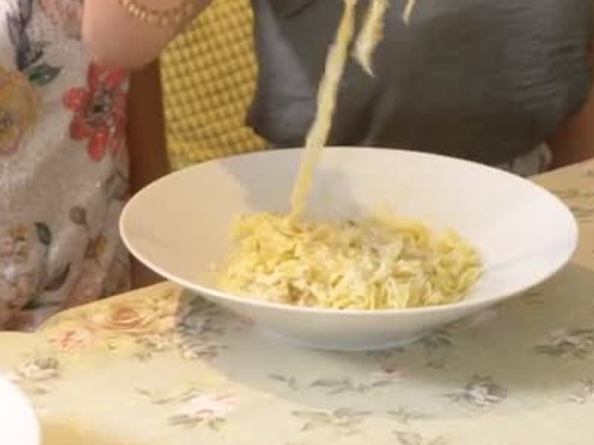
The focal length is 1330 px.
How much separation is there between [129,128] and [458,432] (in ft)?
2.18

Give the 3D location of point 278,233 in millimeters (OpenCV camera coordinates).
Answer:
(-14, 8, 988)

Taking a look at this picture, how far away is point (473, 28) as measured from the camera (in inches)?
50.0

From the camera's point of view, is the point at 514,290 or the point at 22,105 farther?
the point at 22,105

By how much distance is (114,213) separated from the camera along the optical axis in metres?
1.36

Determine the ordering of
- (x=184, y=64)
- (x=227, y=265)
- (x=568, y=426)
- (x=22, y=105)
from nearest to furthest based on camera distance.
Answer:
1. (x=568, y=426)
2. (x=227, y=265)
3. (x=22, y=105)
4. (x=184, y=64)

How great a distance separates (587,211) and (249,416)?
450mm

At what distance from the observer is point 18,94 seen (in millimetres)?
1222

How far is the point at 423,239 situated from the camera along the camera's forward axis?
3.36 ft

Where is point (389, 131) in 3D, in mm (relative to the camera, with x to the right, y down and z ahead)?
(91, -89, 1304)

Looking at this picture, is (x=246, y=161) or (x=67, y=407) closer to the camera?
(x=67, y=407)

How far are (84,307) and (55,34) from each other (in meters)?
0.35

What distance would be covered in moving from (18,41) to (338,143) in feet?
1.08

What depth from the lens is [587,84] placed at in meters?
1.36

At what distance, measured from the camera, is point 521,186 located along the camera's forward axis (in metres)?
1.07

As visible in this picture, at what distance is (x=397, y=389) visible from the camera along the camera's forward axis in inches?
34.7

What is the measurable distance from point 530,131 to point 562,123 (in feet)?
0.23

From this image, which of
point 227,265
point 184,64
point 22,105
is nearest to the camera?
point 227,265

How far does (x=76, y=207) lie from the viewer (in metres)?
1.30

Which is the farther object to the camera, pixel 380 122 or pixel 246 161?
pixel 380 122

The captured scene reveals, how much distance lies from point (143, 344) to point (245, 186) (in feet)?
0.61

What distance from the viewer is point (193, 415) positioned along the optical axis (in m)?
0.84

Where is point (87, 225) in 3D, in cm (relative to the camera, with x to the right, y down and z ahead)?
(-21, 0, 132)
